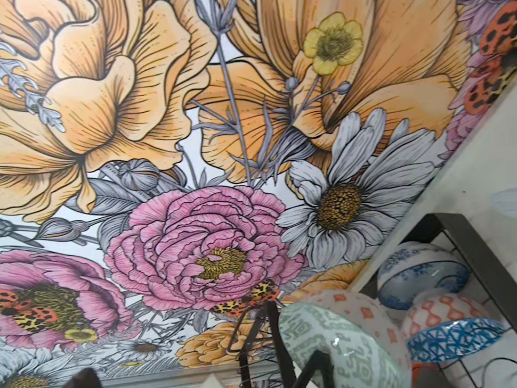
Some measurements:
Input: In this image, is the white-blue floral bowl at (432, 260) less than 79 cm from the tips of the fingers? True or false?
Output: true
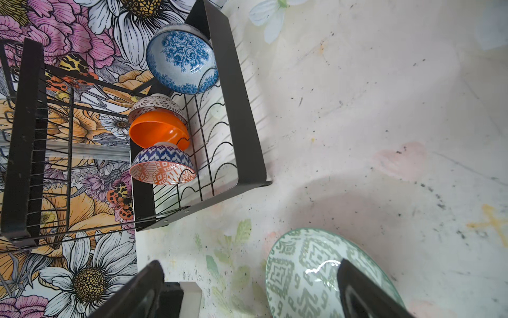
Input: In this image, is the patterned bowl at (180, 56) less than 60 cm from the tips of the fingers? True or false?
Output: true
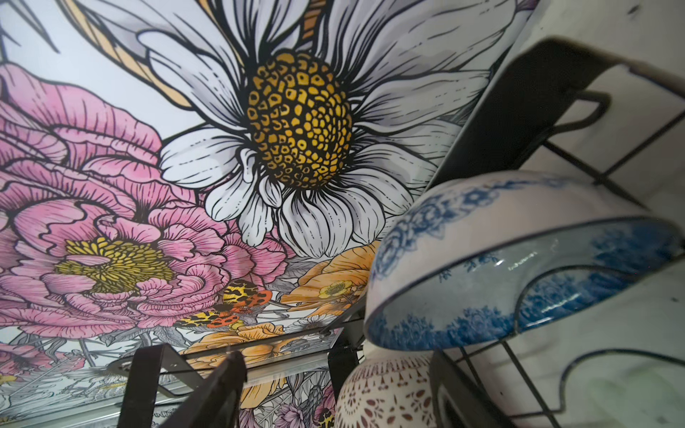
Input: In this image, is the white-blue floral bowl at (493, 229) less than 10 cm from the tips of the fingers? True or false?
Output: true
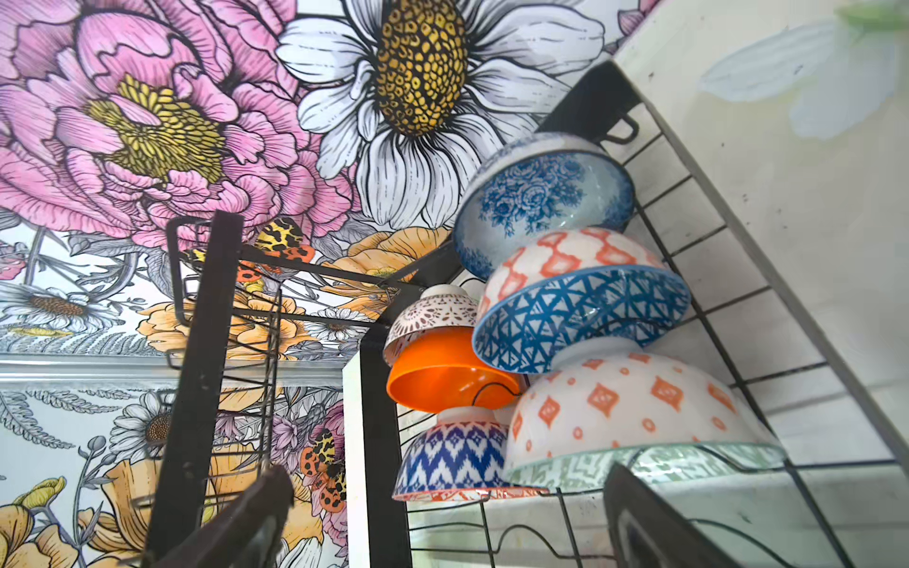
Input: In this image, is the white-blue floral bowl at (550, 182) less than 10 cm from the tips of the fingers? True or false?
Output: false
